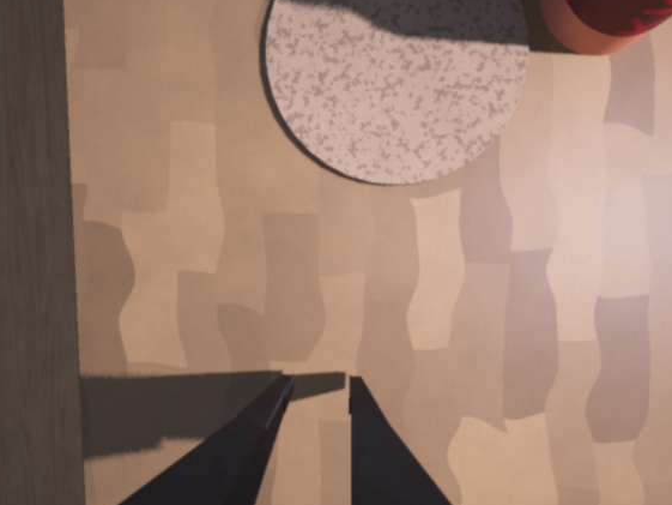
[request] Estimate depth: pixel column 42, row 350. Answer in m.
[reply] around 1.140 m
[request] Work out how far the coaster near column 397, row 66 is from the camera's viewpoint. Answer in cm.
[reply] around 15.0 cm
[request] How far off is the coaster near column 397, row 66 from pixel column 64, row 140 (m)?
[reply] around 1.257 m
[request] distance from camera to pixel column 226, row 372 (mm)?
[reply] around 163 mm
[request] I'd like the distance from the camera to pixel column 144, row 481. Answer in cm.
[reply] around 16.6 cm
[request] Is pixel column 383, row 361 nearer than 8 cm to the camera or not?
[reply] no
